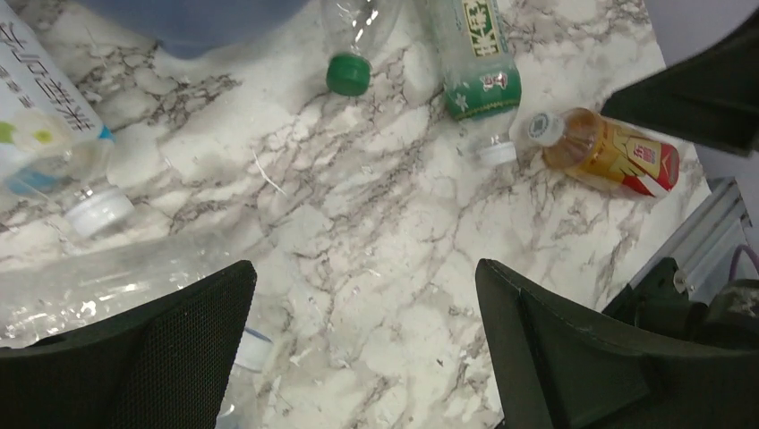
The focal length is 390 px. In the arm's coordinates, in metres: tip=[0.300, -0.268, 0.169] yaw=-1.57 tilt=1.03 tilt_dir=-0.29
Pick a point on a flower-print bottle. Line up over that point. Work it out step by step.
Flower-print bottle: pixel (56, 138)
Where the gripper would land: (278, 260)
Offset right in the image: about -0.120 m
Offset up in the image: about 0.061 m
Image right, in the arm's axes = (cos(yaw), sin(yaw)) = (cos(-1.57), sin(-1.57)) = (0.001, -1.000)
Image up, in the arm's axes = (-sin(yaw), cos(yaw)) = (1.000, 0.001)
Move = offset right * image right + offset up * image up = -0.120 * (0.001, -1.000) + 0.061 * (1.000, 0.001) = (0.061, 0.120) m
Target = tip + move = (0.300, -0.268) + (0.061, 0.120) = (0.361, -0.148) m
Distance to move = sqrt(0.061^2 + 0.120^2) = 0.135 m
Lined up to begin with (within 0.02 m)? 0.135 >= 0.02, so no
